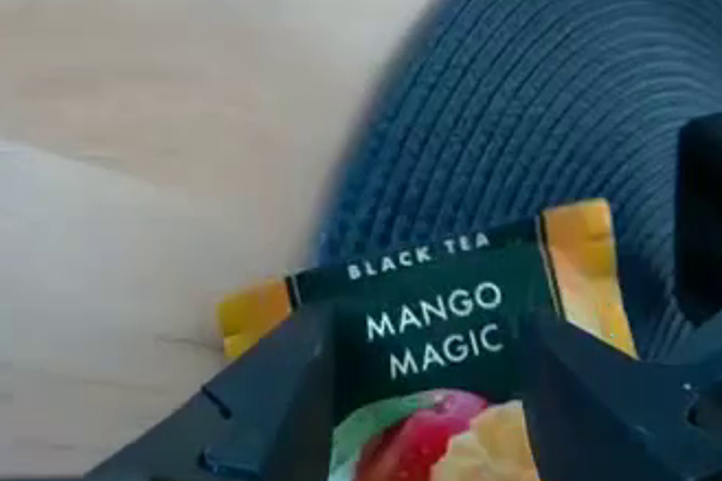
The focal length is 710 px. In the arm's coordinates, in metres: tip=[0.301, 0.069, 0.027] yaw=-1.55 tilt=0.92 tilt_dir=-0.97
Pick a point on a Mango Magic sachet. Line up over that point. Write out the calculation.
Mango Magic sachet: pixel (464, 385)
Going straight down, the gripper lands at: (421, 336)
Error right in the picture ~ 0.005 m
Error up in the picture ~ -0.007 m
Picture right, in the arm's axes = (cos(yaw), sin(yaw)) = (cos(-1.55), sin(-1.55)) = (0.021, -1.000)
Picture up, in the arm's axes = (-sin(yaw), cos(yaw)) = (1.000, 0.021)
Move = error right * picture right + error up * picture up = 0.005 * (0.021, -1.000) + (-0.007) * (1.000, 0.021) = (-0.007, -0.005) m
Goal = tip + move = (0.301, 0.069) + (-0.007, -0.005) = (0.294, 0.064) m
Distance to move = sqrt((-0.007)**2 + (-0.005)**2) = 0.009 m
Lined up before the move (within 0.02 m)? 0.009 < 0.02, so yes
